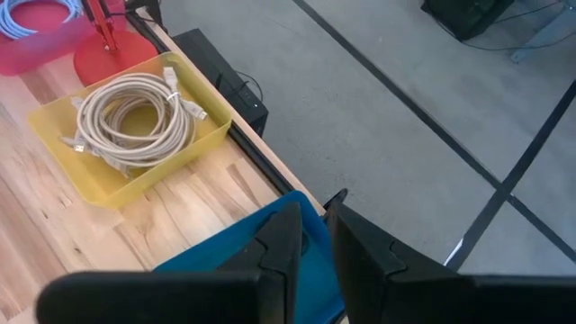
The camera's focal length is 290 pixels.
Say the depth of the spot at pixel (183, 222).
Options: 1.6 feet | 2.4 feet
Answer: 1.6 feet
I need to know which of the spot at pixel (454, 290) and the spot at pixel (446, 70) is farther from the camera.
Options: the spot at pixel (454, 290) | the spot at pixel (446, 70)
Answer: the spot at pixel (446, 70)
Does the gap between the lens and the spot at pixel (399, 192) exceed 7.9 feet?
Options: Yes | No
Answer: No
